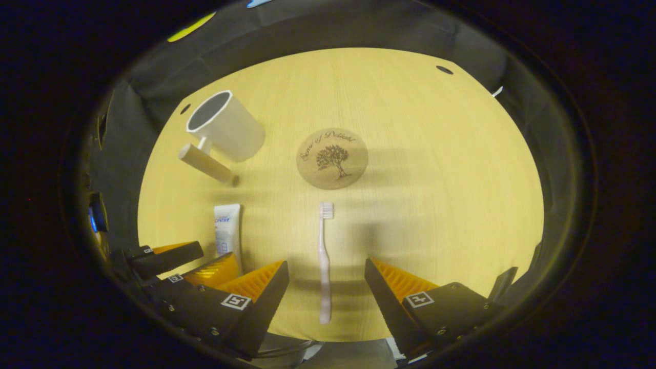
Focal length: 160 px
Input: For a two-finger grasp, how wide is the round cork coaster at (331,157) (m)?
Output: 0.10
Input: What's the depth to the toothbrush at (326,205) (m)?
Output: 0.20
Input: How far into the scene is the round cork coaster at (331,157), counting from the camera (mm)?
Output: 214
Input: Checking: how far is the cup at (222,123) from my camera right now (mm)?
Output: 154
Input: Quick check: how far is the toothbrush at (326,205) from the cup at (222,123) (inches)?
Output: 7
